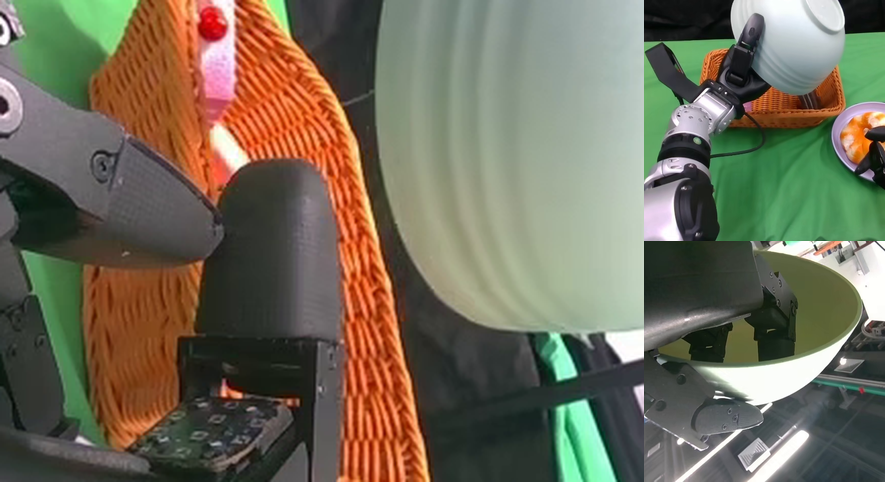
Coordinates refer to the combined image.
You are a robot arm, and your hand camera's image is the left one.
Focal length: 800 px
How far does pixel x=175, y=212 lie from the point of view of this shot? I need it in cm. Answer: 11.7 cm
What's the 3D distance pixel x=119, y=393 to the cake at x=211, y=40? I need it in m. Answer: 0.160 m
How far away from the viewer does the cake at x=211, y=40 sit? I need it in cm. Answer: 35.4 cm
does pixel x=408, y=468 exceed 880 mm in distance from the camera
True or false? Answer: false
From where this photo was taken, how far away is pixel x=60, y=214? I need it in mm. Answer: 98 mm
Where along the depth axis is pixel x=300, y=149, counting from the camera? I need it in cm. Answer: 51.2 cm
